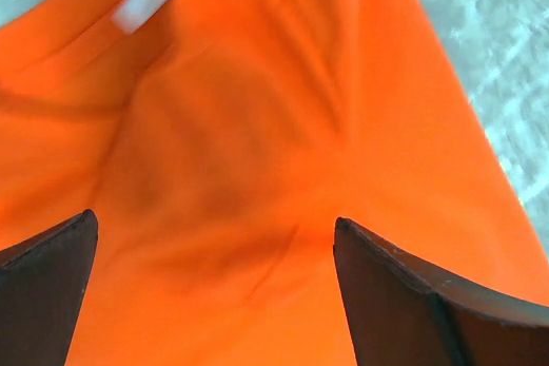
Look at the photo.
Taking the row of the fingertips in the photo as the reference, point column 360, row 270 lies below it.
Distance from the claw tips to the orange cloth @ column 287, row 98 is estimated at 93 mm.
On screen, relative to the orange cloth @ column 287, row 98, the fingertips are lower.
